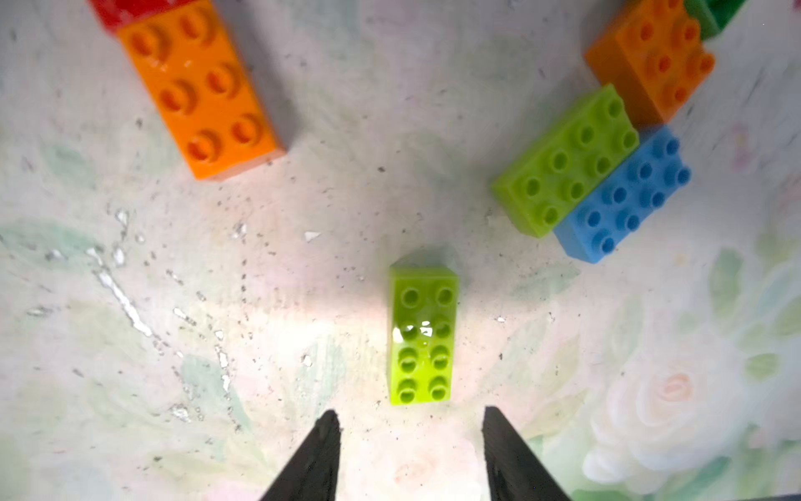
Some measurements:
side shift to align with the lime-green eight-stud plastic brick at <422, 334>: right by 8 mm
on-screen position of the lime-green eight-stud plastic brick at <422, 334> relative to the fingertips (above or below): above
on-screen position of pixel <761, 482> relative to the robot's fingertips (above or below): below
